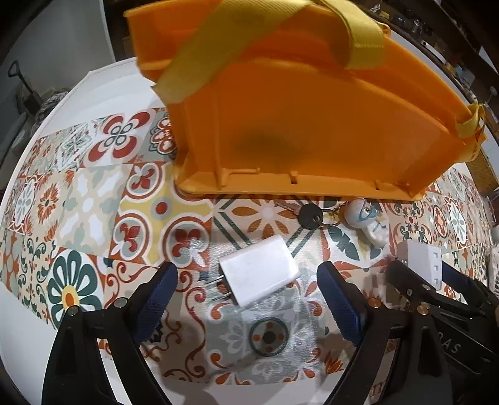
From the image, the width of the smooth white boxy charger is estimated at 0.047 m.
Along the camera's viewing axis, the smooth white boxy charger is 0.118 m out.
